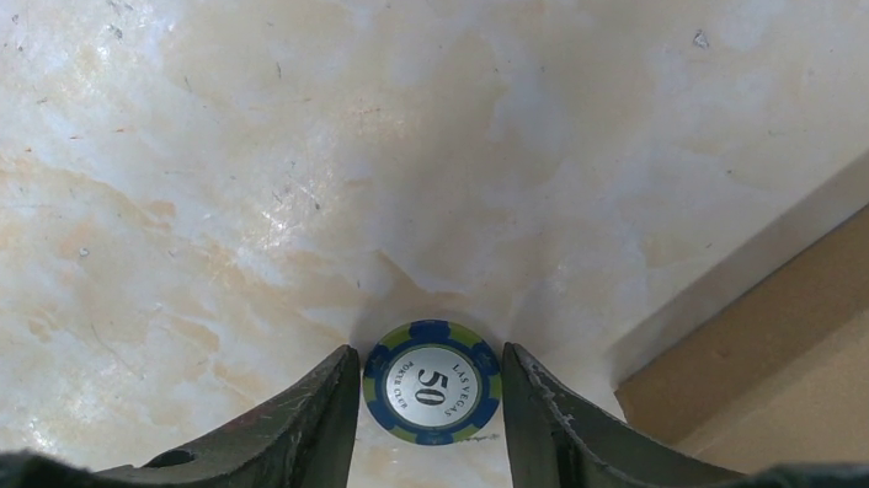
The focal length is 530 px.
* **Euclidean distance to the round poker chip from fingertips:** 0.3 cm
